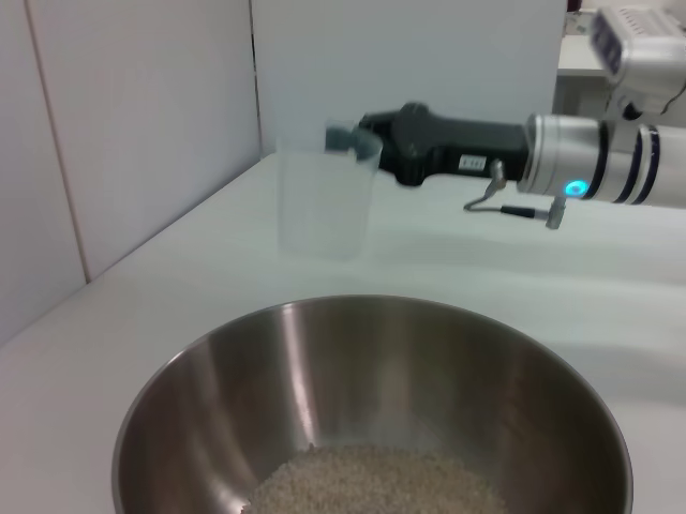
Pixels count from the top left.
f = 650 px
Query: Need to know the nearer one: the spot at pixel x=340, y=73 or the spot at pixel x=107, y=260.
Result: the spot at pixel x=107, y=260
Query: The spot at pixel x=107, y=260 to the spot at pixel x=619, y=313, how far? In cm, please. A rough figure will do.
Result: around 45 centimeters
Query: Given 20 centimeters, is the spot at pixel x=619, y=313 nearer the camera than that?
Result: nope
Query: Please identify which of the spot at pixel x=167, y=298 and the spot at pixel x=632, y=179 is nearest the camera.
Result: the spot at pixel x=632, y=179
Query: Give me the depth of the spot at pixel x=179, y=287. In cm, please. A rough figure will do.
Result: around 58 centimeters
